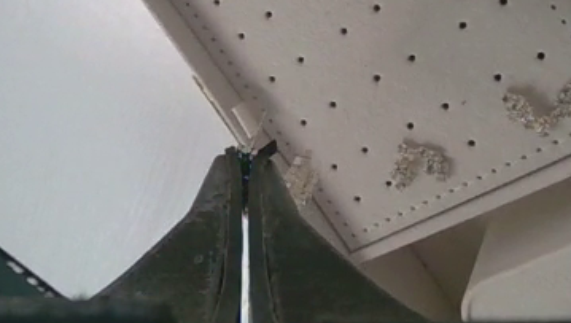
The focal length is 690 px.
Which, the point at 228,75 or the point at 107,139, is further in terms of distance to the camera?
the point at 107,139

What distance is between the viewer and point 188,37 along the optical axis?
0.21m

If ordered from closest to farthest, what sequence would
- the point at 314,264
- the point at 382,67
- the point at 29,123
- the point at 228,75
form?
the point at 314,264 → the point at 382,67 → the point at 228,75 → the point at 29,123

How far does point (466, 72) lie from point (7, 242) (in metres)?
0.35

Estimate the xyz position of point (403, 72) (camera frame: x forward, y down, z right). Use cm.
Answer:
(18.9, -2.5, 3.2)

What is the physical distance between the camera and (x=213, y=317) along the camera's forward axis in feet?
0.24

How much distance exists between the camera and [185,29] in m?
0.21

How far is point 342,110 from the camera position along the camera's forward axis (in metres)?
0.20

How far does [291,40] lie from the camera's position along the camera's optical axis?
0.20m

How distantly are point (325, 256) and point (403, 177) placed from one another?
110 millimetres

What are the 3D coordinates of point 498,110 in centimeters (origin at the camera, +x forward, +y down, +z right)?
(18.2, -1.4, 5.6)

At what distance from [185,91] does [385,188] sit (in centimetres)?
14.3

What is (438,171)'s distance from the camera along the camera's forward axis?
195mm

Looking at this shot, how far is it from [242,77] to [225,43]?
1.2 centimetres

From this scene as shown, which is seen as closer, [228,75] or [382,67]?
[382,67]

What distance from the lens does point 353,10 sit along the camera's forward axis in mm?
187

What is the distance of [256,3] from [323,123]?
4.1cm

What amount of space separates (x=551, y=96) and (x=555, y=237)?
0.122ft

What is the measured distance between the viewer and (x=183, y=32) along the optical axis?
0.681ft

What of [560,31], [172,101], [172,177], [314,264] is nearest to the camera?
[314,264]

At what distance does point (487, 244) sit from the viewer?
0.20 meters

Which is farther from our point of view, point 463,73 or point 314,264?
point 463,73

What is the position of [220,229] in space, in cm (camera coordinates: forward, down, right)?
(10.4, 1.0, -1.0)
